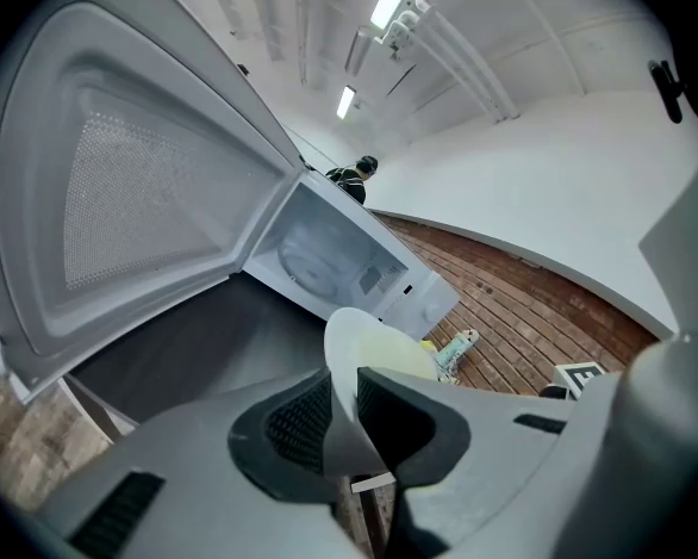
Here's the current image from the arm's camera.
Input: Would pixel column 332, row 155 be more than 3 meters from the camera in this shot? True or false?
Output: true
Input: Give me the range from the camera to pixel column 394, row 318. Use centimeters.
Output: Pixel column 394, row 318 sits about 39.5 centimeters away.
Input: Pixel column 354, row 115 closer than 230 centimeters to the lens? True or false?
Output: false
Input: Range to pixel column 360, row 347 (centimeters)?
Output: 14.9 centimeters or so.
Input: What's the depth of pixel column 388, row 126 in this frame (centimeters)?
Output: Approximately 295.4 centimeters.
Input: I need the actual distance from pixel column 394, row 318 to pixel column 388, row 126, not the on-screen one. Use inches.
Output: I get 162.4 inches.
